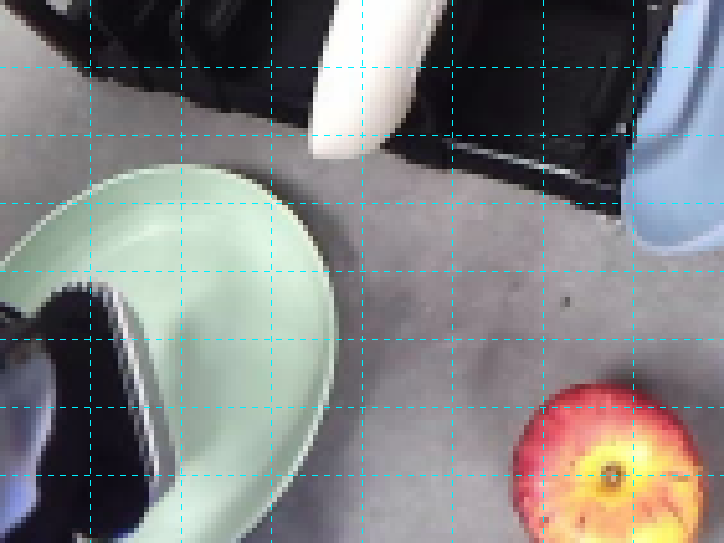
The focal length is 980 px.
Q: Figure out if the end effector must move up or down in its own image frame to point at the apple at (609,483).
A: down
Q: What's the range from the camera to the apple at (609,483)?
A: about 13.7 inches
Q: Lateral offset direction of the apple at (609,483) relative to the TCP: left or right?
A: right
